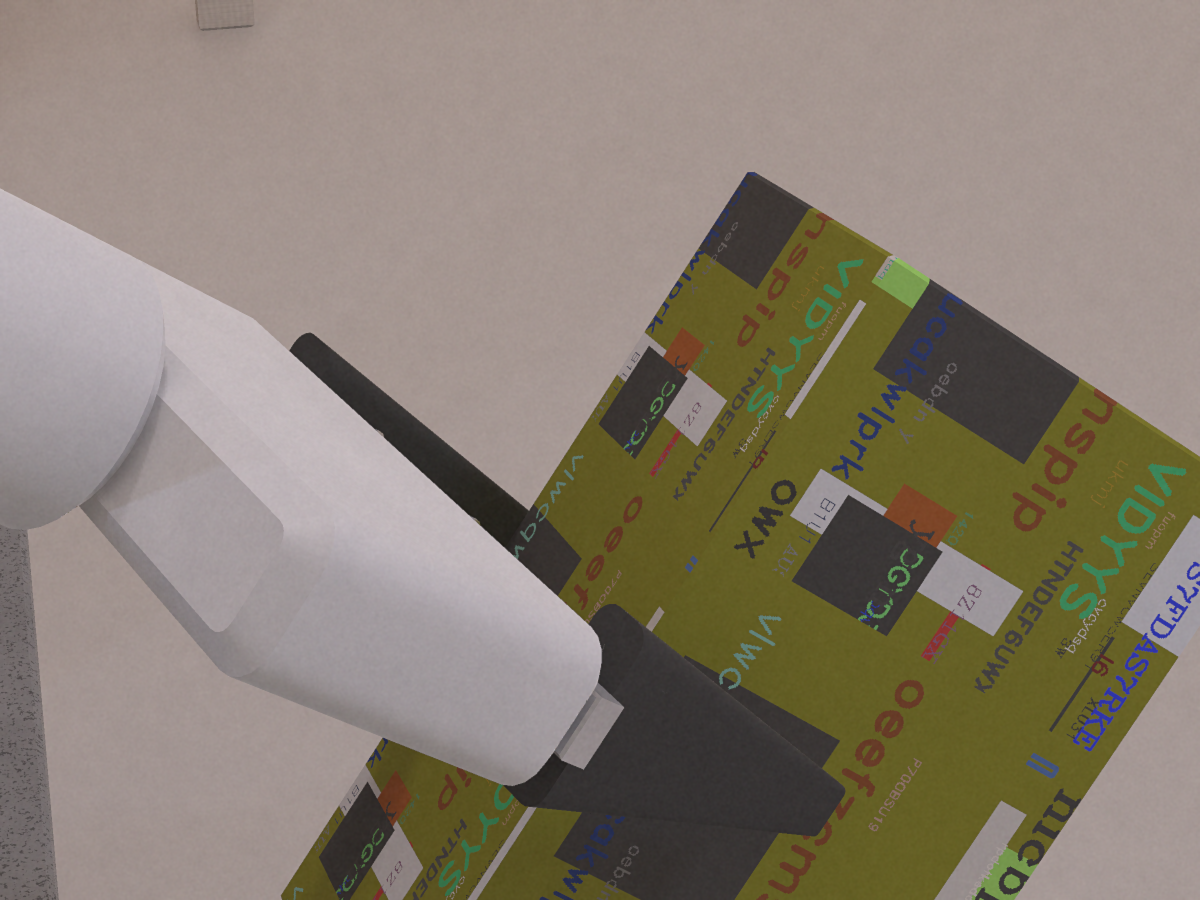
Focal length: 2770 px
Of pixel (1118, 360) and pixel (907, 850), nearest the camera position is pixel (907, 850).
From pixel (1118, 360) to pixel (88, 381) it is 86.0 inches.
The distance from the camera to pixel (728, 441) comes out to 19.0 inches.
